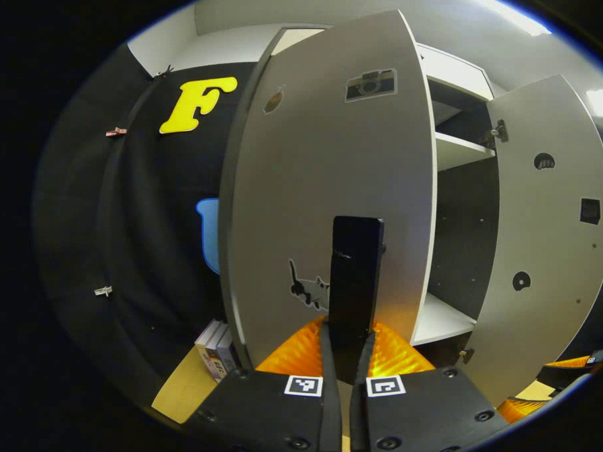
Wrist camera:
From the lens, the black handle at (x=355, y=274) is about 0.100 m away.
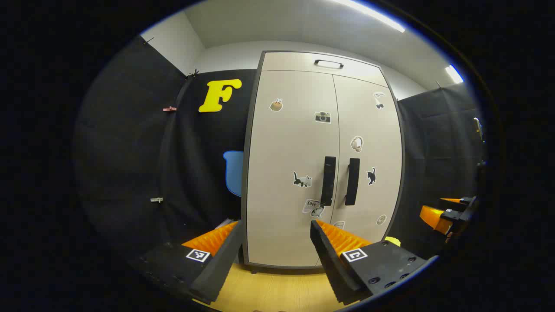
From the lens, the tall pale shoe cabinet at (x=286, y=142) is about 0.377 m away.
